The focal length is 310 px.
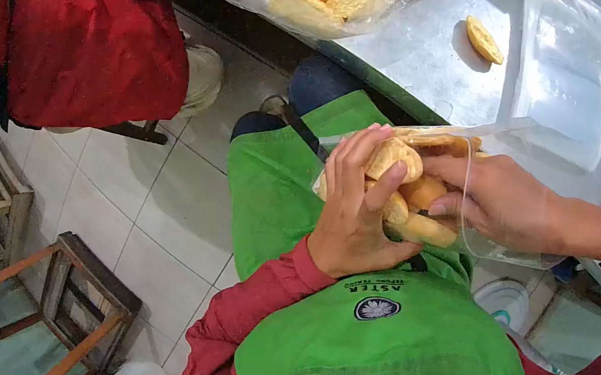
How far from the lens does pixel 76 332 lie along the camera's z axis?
50.30 inches

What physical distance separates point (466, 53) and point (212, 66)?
1.618ft

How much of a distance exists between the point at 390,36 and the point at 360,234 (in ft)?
0.832

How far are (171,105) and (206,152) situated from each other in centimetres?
46.5

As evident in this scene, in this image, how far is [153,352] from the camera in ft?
3.926

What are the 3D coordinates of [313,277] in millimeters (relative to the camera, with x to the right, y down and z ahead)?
(12, 89, 294)

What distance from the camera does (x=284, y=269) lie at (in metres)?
0.307

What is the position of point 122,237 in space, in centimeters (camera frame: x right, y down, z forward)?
(-75.4, 22.7, 113.2)

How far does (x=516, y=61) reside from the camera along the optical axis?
1.074 ft

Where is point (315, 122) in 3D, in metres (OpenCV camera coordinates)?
(0.020, -0.092, 0.431)

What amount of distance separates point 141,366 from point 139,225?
0.620 meters

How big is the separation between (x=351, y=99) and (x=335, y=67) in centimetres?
5.2

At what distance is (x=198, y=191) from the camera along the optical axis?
3.599ft

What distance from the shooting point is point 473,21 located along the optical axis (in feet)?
1.054

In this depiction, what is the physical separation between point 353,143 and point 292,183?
23.9cm

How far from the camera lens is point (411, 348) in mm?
168

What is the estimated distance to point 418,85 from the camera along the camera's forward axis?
1.147 feet

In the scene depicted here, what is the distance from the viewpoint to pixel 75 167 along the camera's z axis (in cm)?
111.8

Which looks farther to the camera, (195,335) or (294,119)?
(294,119)
